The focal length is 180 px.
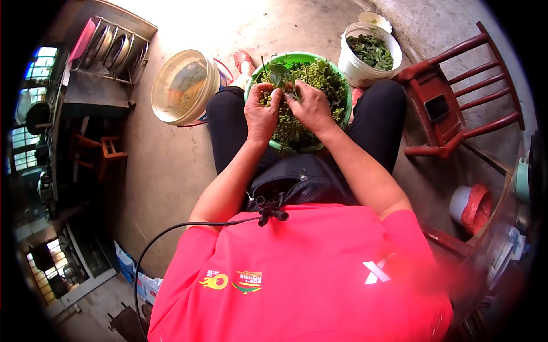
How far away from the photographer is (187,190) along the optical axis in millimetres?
948

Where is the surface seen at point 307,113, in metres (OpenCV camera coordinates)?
(0.062, -0.118, 0.324)

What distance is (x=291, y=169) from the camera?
0.330 m

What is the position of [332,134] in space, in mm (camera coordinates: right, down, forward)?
(109, -76, 320)

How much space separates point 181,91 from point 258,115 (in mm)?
628

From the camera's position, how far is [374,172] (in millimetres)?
292

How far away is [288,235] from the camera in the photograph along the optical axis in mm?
224

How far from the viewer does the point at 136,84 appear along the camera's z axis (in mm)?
940

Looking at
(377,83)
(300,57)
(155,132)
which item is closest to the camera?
(377,83)

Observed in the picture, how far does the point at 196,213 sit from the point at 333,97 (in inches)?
18.35

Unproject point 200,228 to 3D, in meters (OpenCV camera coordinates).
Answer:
(-0.135, 0.097, 0.283)

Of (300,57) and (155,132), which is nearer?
(300,57)

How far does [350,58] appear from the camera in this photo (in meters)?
0.511

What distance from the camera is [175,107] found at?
2.216ft

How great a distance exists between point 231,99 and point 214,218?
0.313 metres

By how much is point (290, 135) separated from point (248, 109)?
0.551ft

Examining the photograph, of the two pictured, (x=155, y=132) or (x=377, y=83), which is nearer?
(x=377, y=83)

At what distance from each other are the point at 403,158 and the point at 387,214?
2.202ft

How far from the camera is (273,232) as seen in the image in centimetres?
22.9

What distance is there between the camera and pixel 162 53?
0.862m

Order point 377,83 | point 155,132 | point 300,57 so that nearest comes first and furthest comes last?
point 377,83, point 300,57, point 155,132

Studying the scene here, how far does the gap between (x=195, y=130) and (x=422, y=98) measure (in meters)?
1.116
